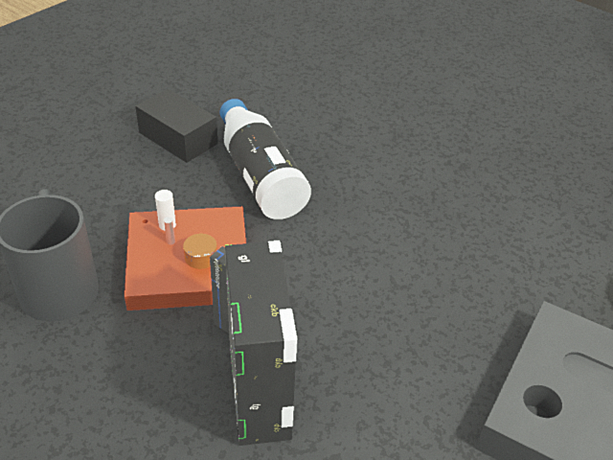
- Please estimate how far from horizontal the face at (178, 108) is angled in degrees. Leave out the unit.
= 0
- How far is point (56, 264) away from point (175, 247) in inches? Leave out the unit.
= 5
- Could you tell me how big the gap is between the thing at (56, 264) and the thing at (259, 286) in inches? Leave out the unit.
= 5
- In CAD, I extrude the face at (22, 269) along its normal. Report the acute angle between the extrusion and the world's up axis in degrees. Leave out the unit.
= 90
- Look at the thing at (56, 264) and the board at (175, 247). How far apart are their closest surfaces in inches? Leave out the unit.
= 1
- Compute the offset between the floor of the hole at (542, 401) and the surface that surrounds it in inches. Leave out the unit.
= 1
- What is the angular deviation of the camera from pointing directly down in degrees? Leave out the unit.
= 46
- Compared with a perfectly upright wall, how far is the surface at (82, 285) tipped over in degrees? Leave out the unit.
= 0
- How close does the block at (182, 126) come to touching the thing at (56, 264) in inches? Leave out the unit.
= 6
